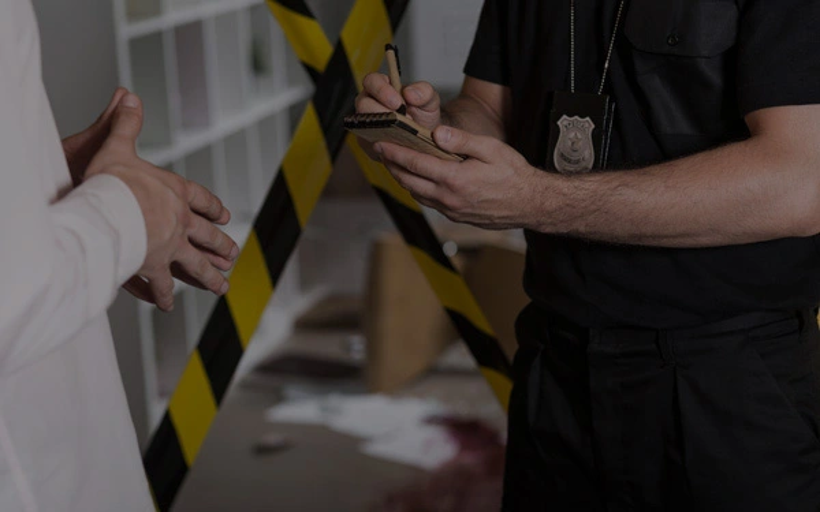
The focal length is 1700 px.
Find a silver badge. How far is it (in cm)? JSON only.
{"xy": [574, 145], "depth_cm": 212.6}
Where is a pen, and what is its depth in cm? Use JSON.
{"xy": [395, 73], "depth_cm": 203.1}
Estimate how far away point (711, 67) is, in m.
2.050
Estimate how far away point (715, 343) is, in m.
2.082
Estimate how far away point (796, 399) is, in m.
2.093
